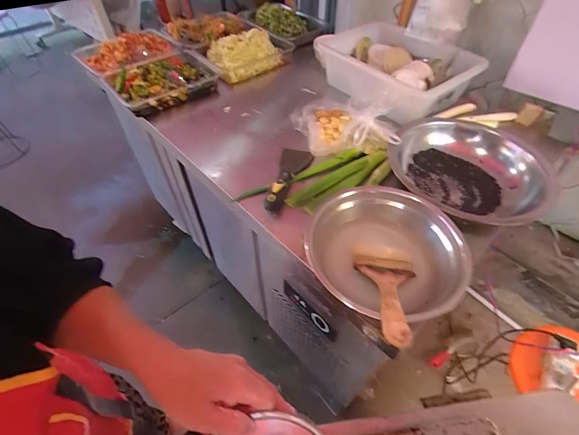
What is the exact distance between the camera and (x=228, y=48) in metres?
0.881

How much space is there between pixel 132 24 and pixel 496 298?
2581 millimetres

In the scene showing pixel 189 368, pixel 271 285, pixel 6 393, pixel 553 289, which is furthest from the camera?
pixel 553 289

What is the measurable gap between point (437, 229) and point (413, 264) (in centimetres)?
6.9

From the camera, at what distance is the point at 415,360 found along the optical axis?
1.164m

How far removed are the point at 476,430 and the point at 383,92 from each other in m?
0.597

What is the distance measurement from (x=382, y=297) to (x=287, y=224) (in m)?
0.223

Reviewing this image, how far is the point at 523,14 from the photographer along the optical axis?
2.706 feet

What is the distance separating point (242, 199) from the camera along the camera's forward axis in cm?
60.9

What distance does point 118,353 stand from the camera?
0.975 ft

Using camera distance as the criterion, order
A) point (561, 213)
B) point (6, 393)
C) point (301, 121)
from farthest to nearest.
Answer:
1. point (561, 213)
2. point (301, 121)
3. point (6, 393)

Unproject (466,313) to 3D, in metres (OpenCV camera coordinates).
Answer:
(0.736, 0.400, 1.289)

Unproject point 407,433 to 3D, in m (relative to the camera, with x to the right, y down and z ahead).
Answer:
(0.181, 0.330, 0.473)

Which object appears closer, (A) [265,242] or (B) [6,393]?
(B) [6,393]

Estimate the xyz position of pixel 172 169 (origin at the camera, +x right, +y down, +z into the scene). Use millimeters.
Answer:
(-340, -139, 915)

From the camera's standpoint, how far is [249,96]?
948 mm

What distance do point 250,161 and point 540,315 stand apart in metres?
1.212

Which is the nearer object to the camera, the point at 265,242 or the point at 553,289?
the point at 265,242

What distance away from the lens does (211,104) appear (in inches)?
32.29

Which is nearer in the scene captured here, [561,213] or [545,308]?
[561,213]

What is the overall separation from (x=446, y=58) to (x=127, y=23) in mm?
2084

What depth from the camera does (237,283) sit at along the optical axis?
1.060 m

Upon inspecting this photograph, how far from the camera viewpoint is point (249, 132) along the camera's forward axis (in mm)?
768
